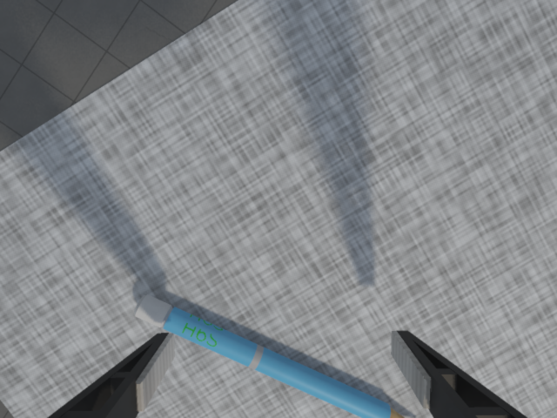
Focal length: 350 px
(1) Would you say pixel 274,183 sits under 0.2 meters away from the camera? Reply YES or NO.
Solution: YES.
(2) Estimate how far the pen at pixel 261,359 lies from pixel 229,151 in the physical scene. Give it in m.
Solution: It's about 0.068 meters.
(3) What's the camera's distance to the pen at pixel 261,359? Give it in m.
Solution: About 0.113 meters.
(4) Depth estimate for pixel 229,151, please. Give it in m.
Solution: Its depth is about 0.112 meters.
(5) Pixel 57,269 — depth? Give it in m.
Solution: Approximately 0.115 meters.
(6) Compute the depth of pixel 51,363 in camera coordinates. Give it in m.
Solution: Estimated at 0.119 meters.
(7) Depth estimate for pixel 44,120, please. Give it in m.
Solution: It's about 0.110 meters away.
